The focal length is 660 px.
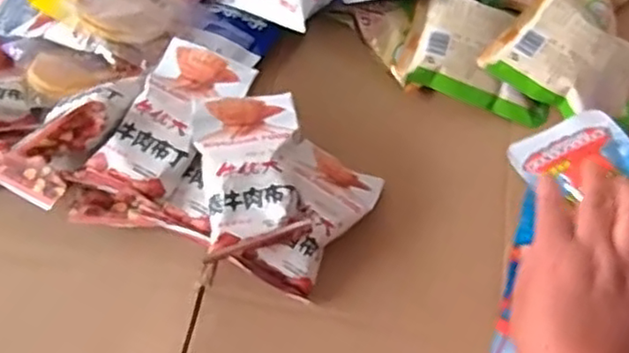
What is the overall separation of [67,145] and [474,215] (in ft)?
1.050

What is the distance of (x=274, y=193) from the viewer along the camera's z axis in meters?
0.487

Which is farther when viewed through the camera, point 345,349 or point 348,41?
point 348,41

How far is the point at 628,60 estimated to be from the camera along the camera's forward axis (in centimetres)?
57.0

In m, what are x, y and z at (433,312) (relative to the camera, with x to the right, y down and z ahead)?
(0.091, 0.102, 0.501)

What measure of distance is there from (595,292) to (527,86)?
0.221m

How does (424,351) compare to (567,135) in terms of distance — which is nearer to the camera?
(424,351)

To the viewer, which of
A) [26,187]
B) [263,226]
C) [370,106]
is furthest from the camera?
[370,106]

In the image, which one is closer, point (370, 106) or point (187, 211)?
point (187, 211)

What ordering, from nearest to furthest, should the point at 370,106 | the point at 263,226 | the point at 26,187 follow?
the point at 263,226 < the point at 26,187 < the point at 370,106

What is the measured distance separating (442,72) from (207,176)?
225 mm

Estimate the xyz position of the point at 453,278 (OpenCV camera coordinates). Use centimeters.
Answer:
(10.9, 7.9, 51.3)

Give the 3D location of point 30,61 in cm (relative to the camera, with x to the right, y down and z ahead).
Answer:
(-24.1, -10.1, 60.1)

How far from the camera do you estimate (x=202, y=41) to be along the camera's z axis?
1.996 feet

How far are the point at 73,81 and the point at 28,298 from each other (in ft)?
0.579

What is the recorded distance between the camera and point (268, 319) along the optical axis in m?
0.503

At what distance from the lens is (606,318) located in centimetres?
39.8

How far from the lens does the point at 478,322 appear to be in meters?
0.493

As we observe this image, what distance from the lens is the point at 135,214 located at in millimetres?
535

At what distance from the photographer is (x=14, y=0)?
646mm

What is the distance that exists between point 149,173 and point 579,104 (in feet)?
1.173

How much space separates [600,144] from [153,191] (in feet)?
1.163

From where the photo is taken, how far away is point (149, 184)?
1.650 feet
